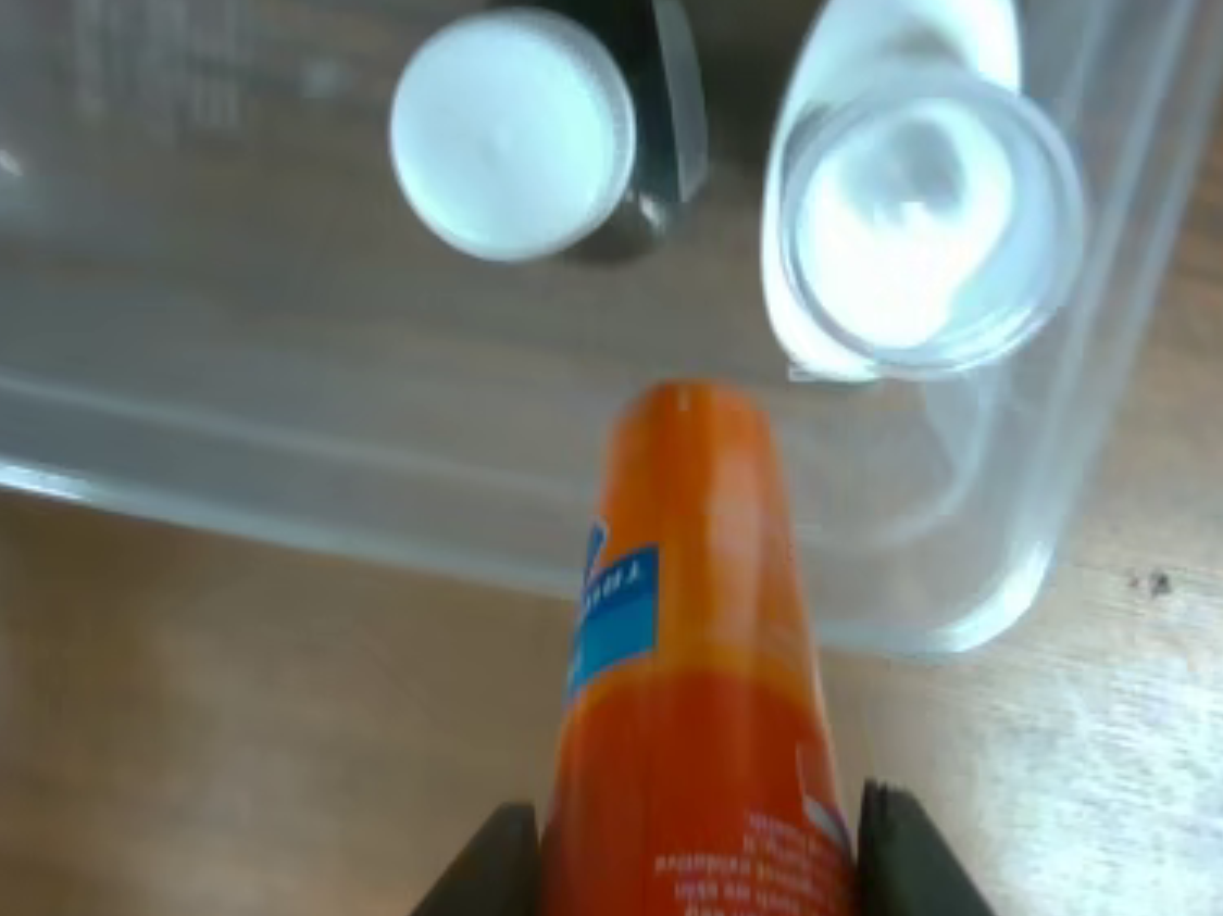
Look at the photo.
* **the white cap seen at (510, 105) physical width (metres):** 0.031
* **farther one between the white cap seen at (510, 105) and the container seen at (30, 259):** container
